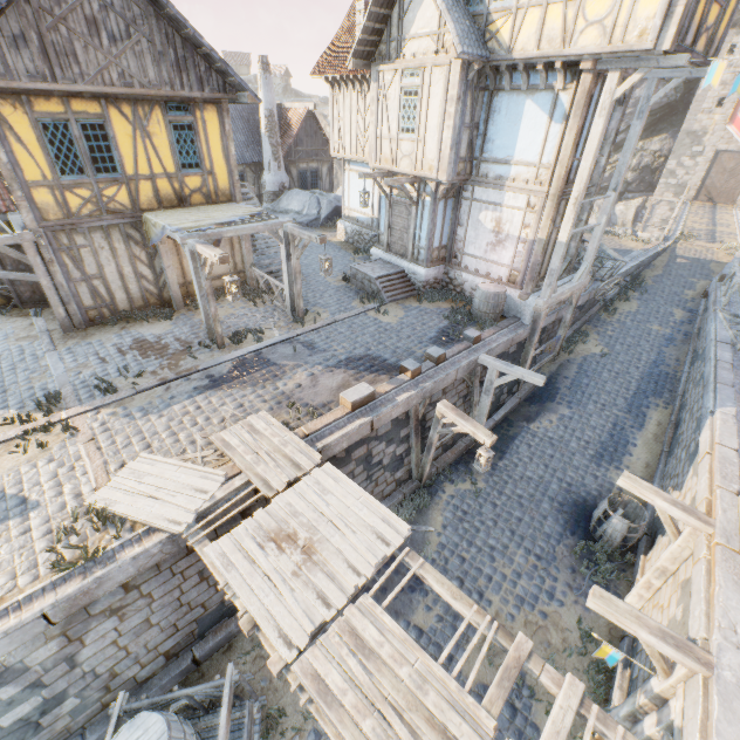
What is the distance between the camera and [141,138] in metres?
10.3

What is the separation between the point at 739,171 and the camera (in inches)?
1246

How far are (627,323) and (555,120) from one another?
10.4 m

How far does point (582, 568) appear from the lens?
902 centimetres

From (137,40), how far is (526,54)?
9.70m

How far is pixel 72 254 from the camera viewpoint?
10.4 metres

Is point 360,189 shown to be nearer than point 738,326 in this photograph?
No

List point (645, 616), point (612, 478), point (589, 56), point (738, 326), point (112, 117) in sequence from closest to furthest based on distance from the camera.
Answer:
point (645, 616)
point (589, 56)
point (112, 117)
point (612, 478)
point (738, 326)

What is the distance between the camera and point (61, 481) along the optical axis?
677cm

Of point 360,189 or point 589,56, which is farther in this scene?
point 360,189

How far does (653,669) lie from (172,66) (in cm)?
1675

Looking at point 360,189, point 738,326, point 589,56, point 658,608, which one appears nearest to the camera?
point 658,608

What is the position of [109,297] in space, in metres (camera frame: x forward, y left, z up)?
(11.50, 8.02, 2.21)

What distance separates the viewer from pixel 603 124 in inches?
363

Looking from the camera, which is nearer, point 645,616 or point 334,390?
point 645,616

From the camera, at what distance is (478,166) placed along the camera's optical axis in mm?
12053

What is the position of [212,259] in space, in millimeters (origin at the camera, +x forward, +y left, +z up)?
(8472, 3570, 2503)

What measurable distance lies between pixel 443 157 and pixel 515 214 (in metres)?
2.88

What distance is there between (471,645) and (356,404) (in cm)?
488

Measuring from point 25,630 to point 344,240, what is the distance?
18.6 metres

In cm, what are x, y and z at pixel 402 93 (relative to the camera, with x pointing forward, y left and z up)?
(1210, -103, 893)

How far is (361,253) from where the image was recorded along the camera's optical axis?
18453 millimetres

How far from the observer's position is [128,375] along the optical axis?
31.2 ft
